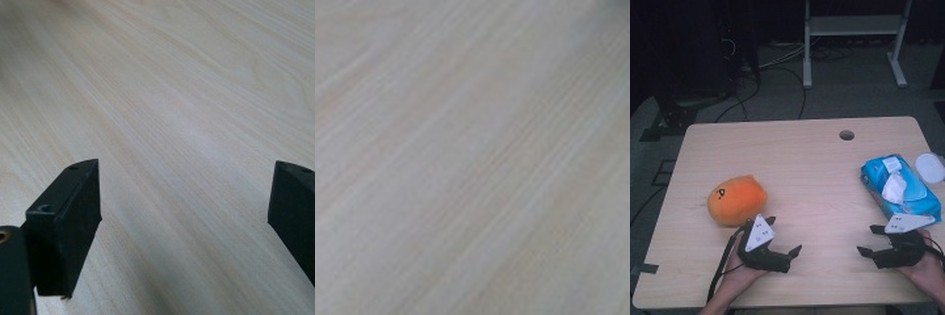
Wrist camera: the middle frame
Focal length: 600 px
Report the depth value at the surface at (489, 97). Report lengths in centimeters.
22.2
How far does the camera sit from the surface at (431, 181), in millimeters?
189
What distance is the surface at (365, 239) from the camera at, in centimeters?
17.0
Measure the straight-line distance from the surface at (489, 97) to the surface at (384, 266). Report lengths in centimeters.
8.3
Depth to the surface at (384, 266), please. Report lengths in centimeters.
16.5
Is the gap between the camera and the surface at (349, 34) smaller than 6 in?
Nope
